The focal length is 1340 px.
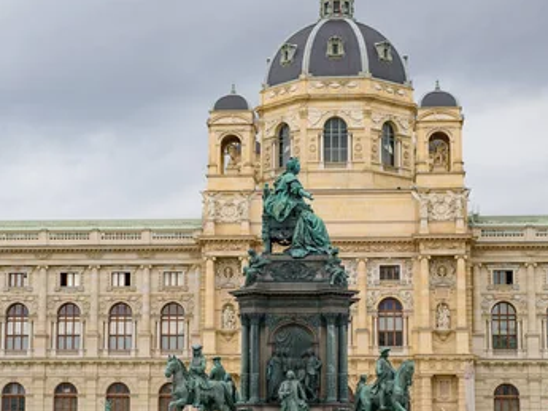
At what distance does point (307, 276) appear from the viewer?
43.3 metres

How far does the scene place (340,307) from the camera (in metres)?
42.8

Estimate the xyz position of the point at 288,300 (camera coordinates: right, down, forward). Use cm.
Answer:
(46, 307, 4312)

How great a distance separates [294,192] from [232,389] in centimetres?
689

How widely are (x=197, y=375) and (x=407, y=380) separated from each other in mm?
6866

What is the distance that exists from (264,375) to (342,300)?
345 cm

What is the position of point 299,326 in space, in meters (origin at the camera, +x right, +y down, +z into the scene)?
(0.82, 3.89, 43.11)

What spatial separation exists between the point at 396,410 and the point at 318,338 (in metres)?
3.41

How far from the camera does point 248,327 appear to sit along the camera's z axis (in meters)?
42.8

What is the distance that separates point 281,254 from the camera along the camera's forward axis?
43647 mm

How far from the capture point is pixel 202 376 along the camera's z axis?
1709 inches

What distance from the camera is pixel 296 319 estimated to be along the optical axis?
43051 millimetres

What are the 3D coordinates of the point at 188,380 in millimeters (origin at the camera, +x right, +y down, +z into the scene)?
(-2794, 5695, 43467)

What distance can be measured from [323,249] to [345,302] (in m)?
2.03

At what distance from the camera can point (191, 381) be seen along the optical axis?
142 ft

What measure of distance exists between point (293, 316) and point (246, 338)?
165 centimetres

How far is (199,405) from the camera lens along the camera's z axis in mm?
43644

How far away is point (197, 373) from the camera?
43.4 meters
